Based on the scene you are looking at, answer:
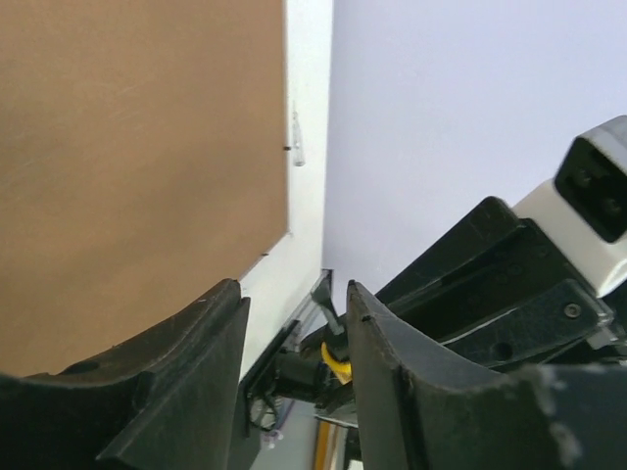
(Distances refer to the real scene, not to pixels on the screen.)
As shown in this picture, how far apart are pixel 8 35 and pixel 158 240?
0.14 metres

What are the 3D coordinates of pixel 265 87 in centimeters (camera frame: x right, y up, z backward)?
(-4.6, 13.8, -39.8)

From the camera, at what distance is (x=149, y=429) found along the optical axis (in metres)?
0.06

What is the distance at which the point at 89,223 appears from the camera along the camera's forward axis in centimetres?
21.1

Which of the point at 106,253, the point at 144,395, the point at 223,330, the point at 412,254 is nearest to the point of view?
the point at 144,395

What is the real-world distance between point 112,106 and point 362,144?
58.8 centimetres

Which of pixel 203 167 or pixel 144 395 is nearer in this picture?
pixel 144 395

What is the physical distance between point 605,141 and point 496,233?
0.06 metres

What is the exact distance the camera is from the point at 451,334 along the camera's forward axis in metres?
0.20

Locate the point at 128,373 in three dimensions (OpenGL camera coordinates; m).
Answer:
(-0.030, -0.022, -0.067)

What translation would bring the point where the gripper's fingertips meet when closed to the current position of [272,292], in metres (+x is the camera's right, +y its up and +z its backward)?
(-0.045, -0.055, -0.395)

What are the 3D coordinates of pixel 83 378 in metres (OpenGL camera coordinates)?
(-0.034, -0.021, -0.061)

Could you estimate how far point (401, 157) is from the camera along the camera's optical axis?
75.2cm

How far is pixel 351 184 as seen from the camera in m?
0.79

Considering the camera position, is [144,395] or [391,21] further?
[391,21]

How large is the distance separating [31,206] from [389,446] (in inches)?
7.08

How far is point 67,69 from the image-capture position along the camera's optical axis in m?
0.19

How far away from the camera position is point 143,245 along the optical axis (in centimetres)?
25.6

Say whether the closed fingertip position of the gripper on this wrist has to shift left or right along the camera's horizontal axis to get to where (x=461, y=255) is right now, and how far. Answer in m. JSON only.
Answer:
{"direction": "right", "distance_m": 0.079}

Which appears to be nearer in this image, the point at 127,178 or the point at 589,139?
the point at 589,139

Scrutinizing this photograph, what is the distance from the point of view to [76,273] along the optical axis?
0.21 metres

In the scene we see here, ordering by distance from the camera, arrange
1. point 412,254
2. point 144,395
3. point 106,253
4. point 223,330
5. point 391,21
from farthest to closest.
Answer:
point 412,254 > point 391,21 > point 106,253 > point 223,330 > point 144,395

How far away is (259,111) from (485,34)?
0.47 m

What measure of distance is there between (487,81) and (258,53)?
46.0 cm

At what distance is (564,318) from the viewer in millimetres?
181

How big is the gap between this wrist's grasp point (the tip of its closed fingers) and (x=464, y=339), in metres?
0.09

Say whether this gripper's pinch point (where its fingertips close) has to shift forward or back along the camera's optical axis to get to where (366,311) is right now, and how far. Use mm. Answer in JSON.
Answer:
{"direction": "back", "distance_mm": 41}
